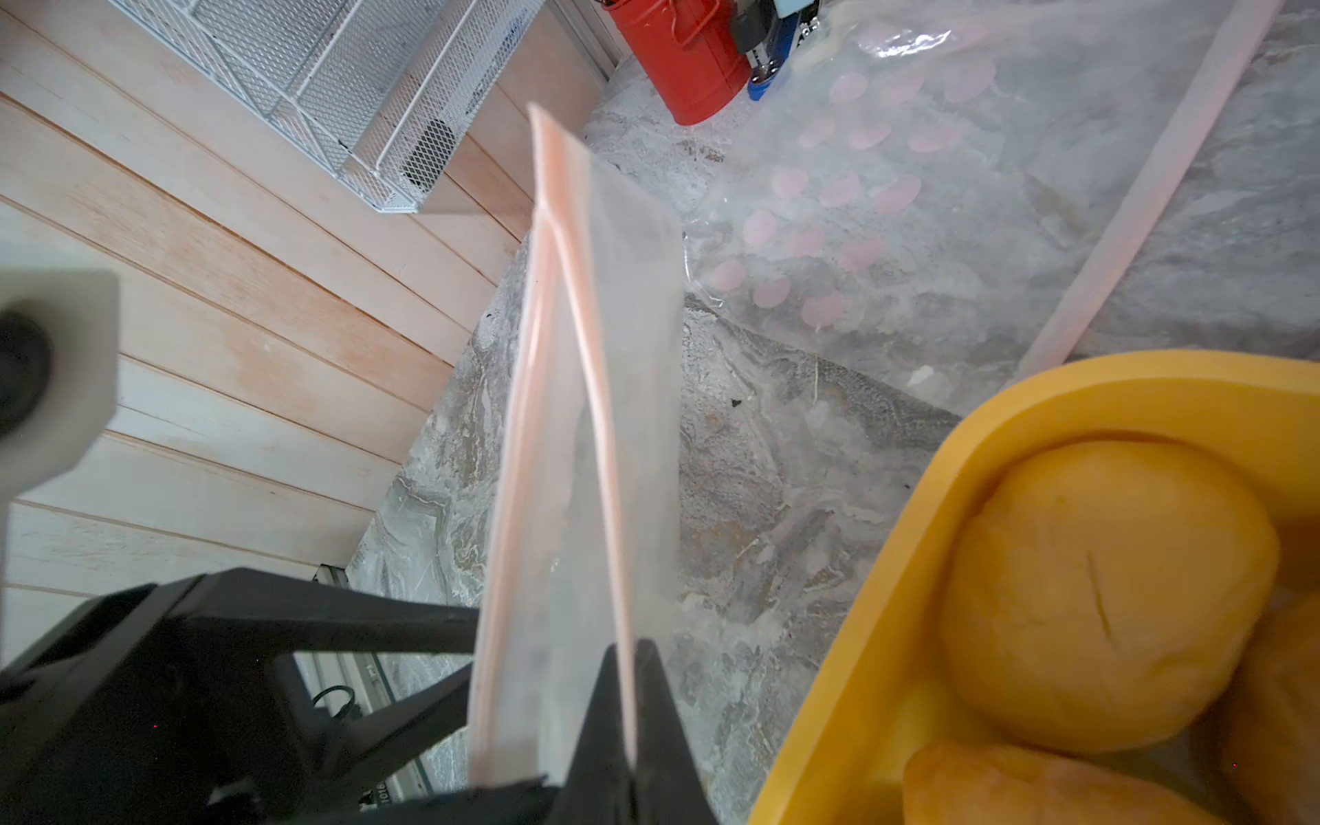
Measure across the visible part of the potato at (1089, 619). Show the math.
Physical size: about 8.5 cm
Opposite edges: (1031, 743), (1171, 445)
Apparent size = sqrt((1171 - 1031)^2 + (743 - 445)^2) = 329 px
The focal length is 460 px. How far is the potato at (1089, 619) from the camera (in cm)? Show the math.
Depth = focal length * physical size / apparent size = 460 * 8.5 / 329 = 11.9 cm
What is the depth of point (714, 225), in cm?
37.1
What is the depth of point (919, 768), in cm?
13.9
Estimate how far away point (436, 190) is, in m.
0.57
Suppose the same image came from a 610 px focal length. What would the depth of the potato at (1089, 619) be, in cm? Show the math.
Depth = focal length * physical size / apparent size = 610 * 8.5 / 329 = 15.8 cm
